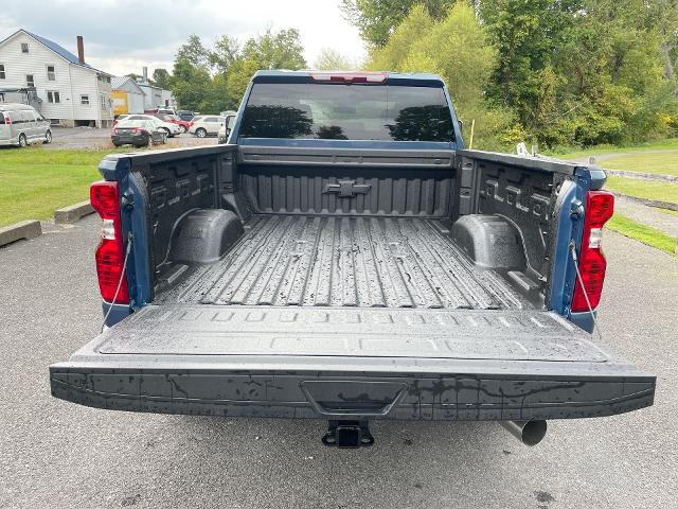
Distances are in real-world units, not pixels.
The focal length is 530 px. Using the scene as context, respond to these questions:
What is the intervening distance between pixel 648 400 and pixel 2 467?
3247 mm

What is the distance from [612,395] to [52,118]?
5656 cm

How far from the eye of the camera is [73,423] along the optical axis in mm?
3381

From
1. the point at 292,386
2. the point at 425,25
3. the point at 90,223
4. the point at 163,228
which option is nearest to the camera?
the point at 292,386

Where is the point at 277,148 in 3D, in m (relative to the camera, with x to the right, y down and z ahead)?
(-0.55, -0.93, 4.68)

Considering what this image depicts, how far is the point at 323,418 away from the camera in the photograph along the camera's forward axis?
2.14 meters

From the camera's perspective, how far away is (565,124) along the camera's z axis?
39.9 m

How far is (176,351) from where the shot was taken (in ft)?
7.20

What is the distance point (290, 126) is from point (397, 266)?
192cm

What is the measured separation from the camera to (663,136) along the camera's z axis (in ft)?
153

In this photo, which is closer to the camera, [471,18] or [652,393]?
[652,393]

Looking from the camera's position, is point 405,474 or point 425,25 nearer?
point 405,474

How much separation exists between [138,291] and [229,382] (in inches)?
38.0

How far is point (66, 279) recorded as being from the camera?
6.45m

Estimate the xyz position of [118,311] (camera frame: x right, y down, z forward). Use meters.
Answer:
(-1.13, 0.29, 2.71)

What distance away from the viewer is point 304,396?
2.09m

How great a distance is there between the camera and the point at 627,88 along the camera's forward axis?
1668 inches

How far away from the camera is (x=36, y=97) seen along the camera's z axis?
47812mm

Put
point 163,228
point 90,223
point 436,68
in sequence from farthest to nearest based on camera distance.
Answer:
point 436,68, point 90,223, point 163,228

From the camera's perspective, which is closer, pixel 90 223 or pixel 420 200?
pixel 420 200

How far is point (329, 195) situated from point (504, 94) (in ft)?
129

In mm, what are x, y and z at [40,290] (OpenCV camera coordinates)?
(-3387, 403, 6020)

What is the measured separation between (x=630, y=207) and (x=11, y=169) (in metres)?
18.1
